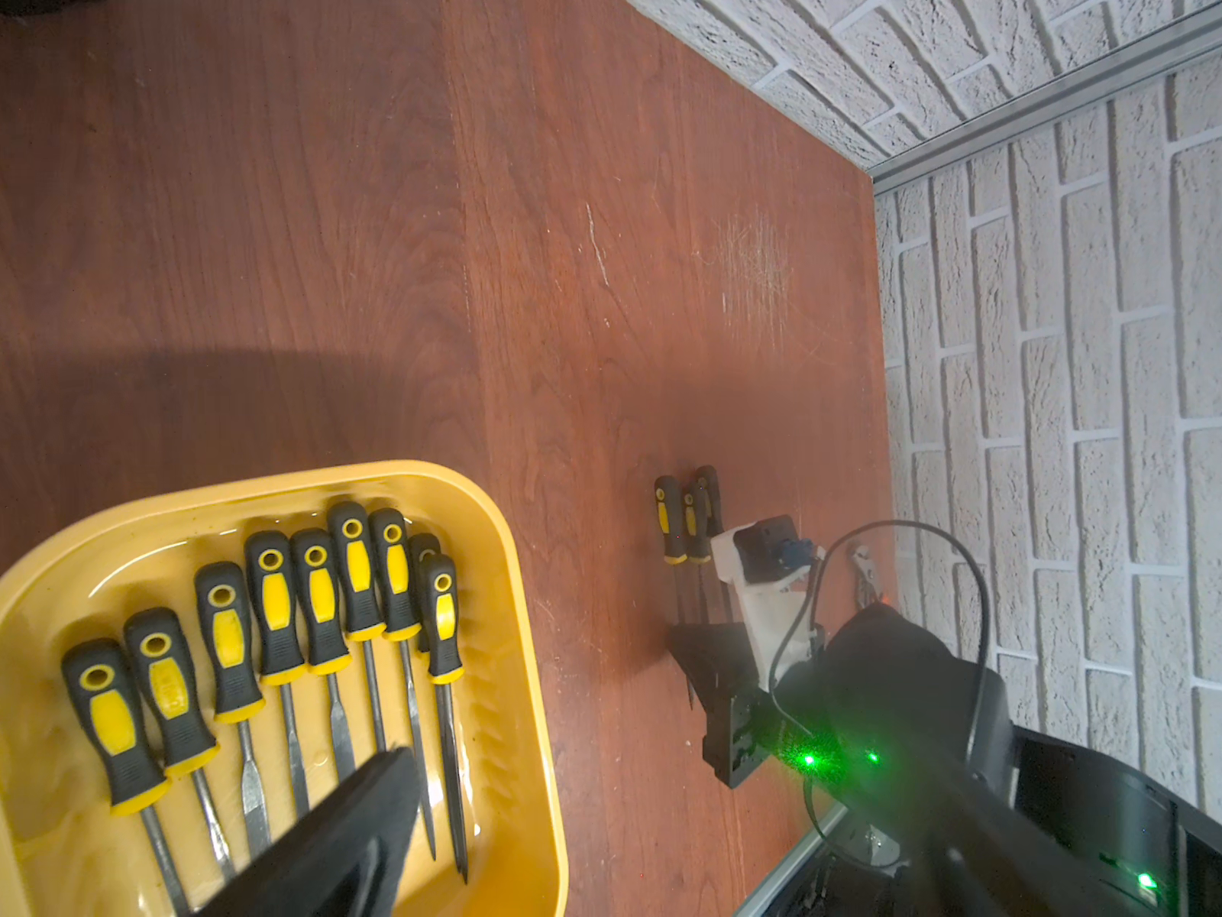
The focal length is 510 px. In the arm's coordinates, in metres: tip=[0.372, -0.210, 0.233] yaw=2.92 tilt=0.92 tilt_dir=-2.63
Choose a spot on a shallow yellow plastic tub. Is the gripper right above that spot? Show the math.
Shallow yellow plastic tub: pixel (67, 857)
Spot straight below the gripper: (358, 615)
Gap right in the picture ≈ -0.087 m
Gap up in the picture ≈ -0.062 m
Picture right, in the arm's axes = (cos(yaw), sin(yaw)) = (cos(2.92), sin(2.92)) = (-0.976, 0.220)
Picture up, in the arm's axes = (-sin(yaw), cos(yaw)) = (-0.220, -0.976)
Move = gap right · picture right + gap up · picture up = -0.087 · (-0.976, 0.220) + (-0.062) · (-0.220, -0.976) = (0.099, 0.041) m
New position = tip + move = (0.372, -0.210) + (0.099, 0.041) = (0.471, -0.169) m
Length of the move = √(0.099² + 0.041²) = 0.107 m
Lined up (within 0.02 m)? 0.107 ≥ 0.02, so no
